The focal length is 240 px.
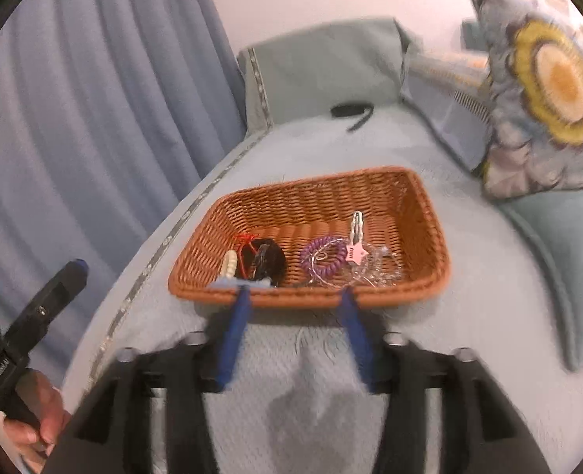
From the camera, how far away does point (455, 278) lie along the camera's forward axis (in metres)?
0.218

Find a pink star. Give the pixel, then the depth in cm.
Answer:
(356, 254), 23.3 cm

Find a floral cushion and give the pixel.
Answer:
(549, 86)

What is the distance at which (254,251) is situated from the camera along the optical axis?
0.867 ft

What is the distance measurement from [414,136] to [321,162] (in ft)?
0.919

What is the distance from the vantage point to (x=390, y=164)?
1.436 feet

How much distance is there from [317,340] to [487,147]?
0.392 meters

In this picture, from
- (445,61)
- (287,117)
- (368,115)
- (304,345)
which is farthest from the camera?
(287,117)

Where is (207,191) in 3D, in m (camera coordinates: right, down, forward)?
(-0.225, -0.122, 0.612)

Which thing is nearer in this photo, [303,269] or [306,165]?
[303,269]

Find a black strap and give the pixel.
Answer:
(351,113)

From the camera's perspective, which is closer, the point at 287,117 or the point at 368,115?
the point at 368,115

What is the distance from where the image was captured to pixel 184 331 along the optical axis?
268 mm

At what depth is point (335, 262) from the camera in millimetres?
244

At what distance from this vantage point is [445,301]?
0.203 meters

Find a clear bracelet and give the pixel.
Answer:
(380, 268)

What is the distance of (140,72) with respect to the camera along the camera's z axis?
20.85 inches

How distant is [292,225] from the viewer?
350mm

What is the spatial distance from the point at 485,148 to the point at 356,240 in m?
0.315

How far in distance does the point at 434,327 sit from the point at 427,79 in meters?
0.755

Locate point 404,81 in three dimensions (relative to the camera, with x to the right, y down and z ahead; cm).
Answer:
(46.6, -64.7, 77.4)

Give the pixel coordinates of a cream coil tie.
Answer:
(230, 264)

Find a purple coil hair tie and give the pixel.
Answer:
(324, 257)
